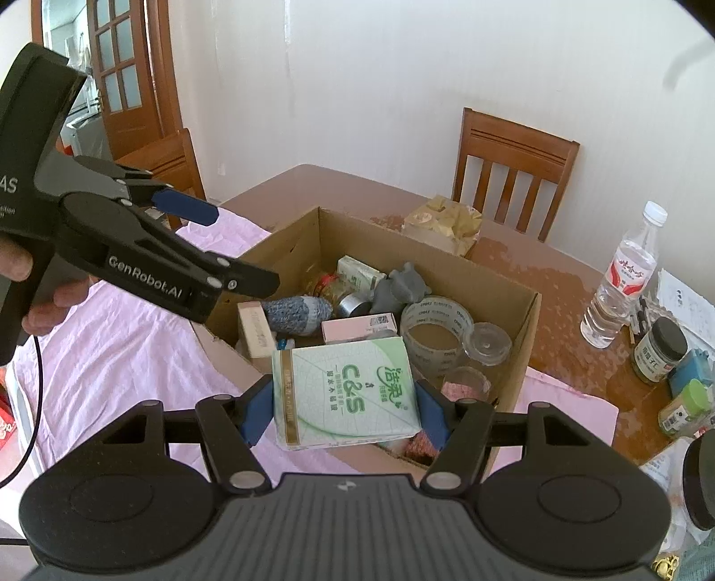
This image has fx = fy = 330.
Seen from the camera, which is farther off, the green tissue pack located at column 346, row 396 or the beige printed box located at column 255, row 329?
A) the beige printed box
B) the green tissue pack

A

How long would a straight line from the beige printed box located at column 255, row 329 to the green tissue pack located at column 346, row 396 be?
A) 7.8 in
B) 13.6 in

A

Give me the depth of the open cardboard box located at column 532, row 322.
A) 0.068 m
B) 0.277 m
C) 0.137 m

B

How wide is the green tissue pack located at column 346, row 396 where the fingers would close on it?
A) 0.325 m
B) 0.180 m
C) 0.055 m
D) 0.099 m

C

